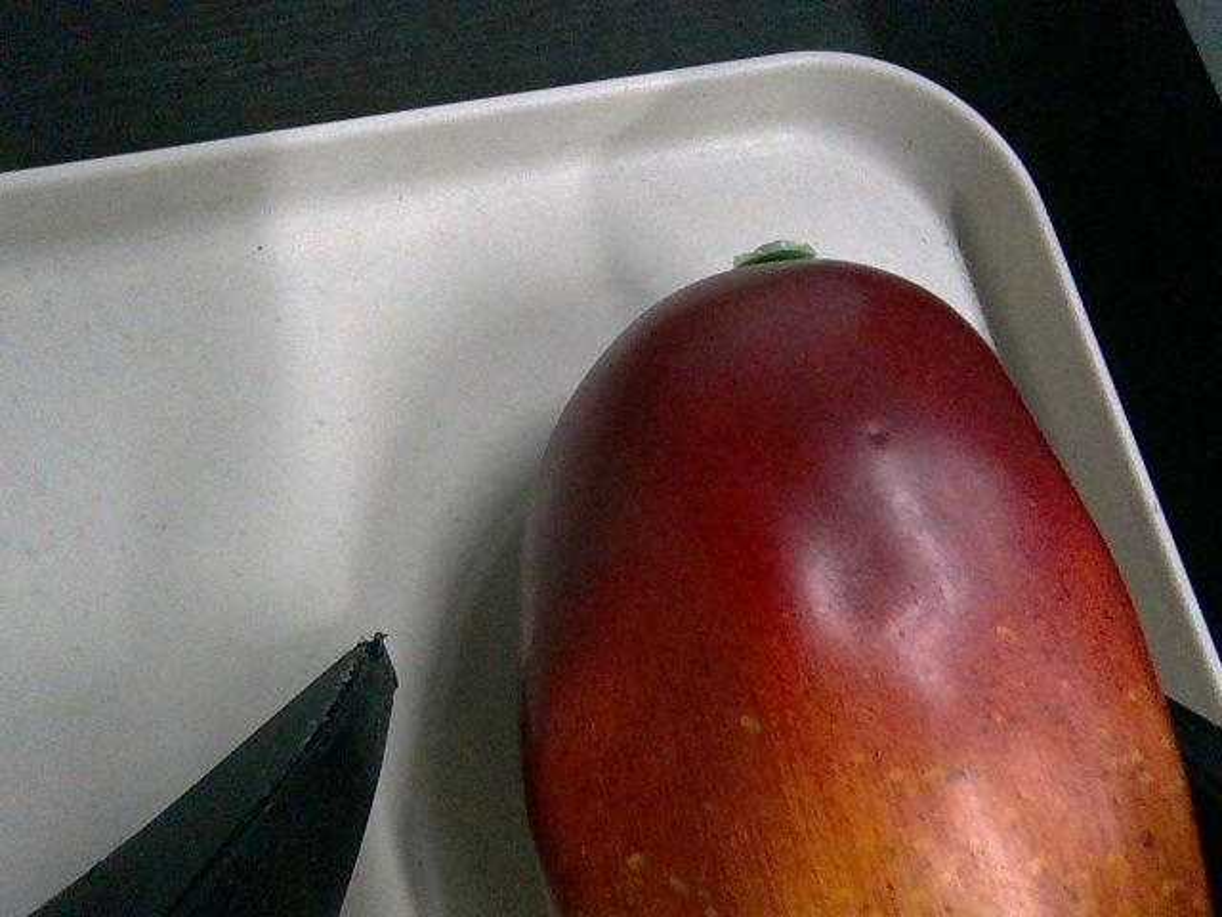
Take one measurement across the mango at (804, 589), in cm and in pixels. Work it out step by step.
Actual span ≈ 5.5 cm
Endpoints: (535, 589), (1125, 589)
Span in the image = 1125 - 535 = 590 px
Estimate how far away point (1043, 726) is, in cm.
6.0
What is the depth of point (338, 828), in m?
0.083
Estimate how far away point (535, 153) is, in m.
0.116
